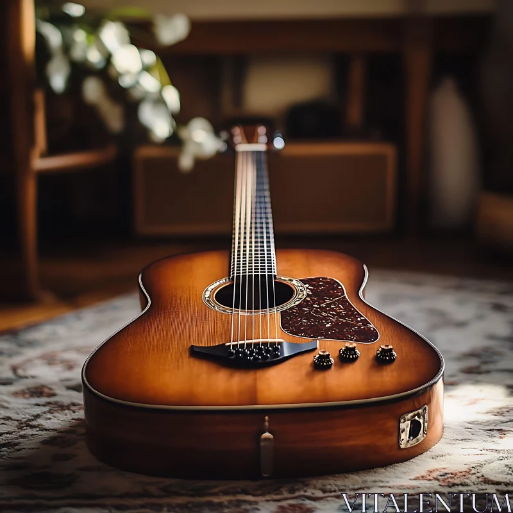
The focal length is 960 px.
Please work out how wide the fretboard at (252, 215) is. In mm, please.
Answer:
55 millimeters
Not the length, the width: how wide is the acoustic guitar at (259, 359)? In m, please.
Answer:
0.378 meters
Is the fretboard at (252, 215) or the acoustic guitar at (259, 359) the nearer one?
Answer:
the acoustic guitar
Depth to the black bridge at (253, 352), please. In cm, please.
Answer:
103.5 centimeters
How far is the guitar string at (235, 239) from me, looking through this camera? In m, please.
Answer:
1.296 meters
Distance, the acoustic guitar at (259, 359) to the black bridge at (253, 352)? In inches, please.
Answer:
0.5 inches
